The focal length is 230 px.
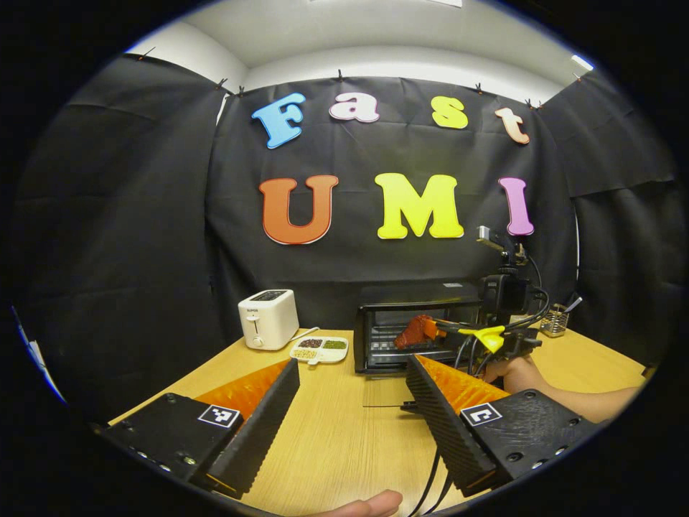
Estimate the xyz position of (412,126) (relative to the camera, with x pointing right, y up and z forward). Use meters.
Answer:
(0.277, 0.631, 0.783)

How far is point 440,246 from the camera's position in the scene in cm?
77.6

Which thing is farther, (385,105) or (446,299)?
(385,105)

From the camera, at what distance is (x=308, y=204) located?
0.814 m

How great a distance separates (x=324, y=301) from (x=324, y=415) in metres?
0.507

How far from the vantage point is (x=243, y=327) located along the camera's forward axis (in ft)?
1.793

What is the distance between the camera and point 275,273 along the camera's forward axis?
2.652 ft

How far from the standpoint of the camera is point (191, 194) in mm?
680

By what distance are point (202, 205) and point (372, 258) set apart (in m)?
0.687

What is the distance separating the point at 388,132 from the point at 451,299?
771mm

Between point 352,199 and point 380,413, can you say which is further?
point 352,199

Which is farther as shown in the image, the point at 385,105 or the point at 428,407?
the point at 385,105

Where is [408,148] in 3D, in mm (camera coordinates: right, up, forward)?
(251, 502, 794)

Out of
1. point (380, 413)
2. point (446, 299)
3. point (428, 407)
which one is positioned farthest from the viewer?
point (446, 299)

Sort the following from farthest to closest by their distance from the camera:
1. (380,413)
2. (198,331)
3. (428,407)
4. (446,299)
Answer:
(198,331), (446,299), (380,413), (428,407)

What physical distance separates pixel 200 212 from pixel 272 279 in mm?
408

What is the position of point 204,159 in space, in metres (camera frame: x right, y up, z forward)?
(-0.568, 0.455, 0.713)

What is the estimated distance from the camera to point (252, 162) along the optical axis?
80.1 cm

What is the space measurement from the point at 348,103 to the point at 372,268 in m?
0.816

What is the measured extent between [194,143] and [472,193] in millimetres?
1127

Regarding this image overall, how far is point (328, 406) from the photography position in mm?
334

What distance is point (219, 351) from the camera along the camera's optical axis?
75.7 centimetres

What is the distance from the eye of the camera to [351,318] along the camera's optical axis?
2.585 ft
